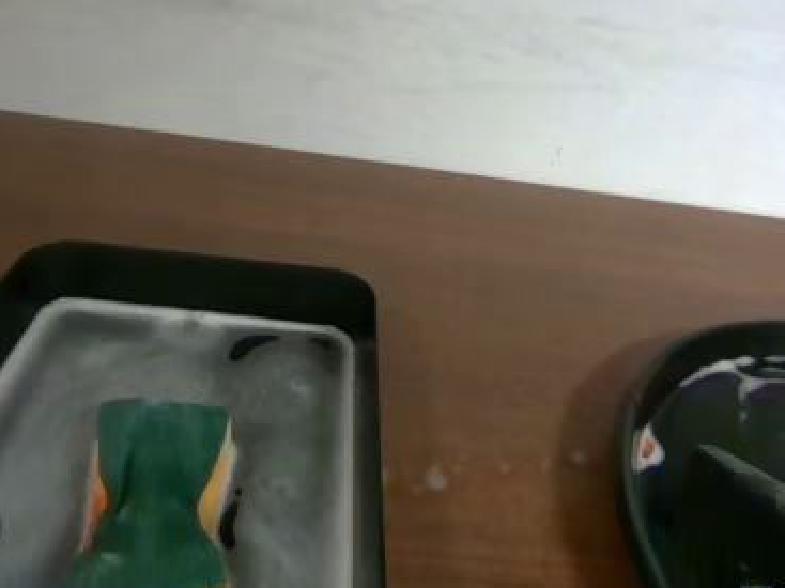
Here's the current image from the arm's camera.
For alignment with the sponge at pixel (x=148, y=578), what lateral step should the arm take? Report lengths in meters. left 0.062 m
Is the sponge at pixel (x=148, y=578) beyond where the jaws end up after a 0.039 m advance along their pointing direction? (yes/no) yes
